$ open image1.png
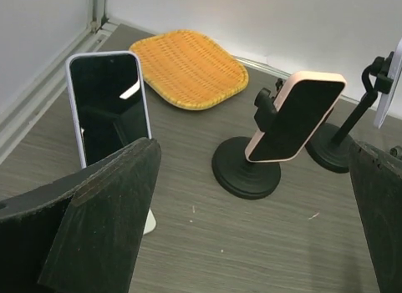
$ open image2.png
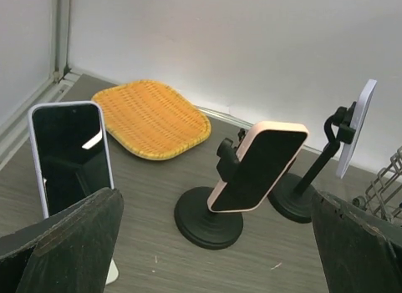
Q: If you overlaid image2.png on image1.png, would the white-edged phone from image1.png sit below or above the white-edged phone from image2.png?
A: above
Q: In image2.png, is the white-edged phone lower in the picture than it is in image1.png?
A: yes
